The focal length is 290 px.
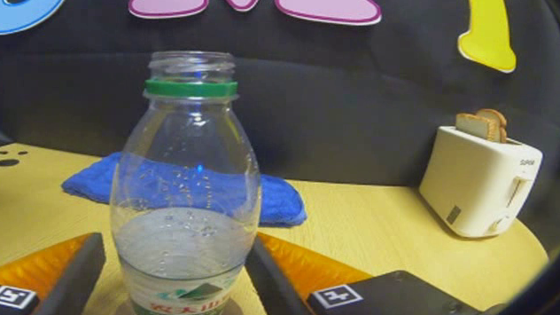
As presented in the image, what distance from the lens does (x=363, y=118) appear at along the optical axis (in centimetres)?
54.0

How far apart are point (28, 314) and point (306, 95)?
506 millimetres

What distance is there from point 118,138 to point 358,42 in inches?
20.16

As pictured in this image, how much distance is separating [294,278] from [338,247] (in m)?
0.266

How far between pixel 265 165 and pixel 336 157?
14.2 centimetres

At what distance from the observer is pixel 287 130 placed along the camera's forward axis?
0.535m

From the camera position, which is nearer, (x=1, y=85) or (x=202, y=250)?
(x=202, y=250)

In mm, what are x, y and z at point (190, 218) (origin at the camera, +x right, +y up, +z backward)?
(-33, -27, -106)

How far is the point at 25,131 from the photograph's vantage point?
1.504 feet

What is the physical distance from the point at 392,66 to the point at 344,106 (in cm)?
13.5

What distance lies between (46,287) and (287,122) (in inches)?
19.15

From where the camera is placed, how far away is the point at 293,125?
1.746 ft

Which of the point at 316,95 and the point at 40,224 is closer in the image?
the point at 40,224

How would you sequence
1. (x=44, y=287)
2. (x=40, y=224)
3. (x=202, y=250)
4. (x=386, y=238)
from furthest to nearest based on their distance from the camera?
(x=386, y=238) > (x=40, y=224) > (x=202, y=250) > (x=44, y=287)

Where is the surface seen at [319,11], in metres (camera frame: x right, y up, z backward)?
(0.090, 0.271, -0.443)

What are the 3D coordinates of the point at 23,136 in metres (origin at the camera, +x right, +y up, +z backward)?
(-0.556, 0.058, -0.460)

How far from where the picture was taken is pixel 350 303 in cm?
8.2

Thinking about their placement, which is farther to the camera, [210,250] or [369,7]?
[369,7]

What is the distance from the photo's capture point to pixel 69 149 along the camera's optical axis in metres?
0.514

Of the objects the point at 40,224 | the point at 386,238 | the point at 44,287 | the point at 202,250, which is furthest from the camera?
the point at 386,238

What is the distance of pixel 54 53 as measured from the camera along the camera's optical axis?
1.376ft

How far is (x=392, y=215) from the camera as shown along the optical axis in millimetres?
464

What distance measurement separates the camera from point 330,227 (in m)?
0.401
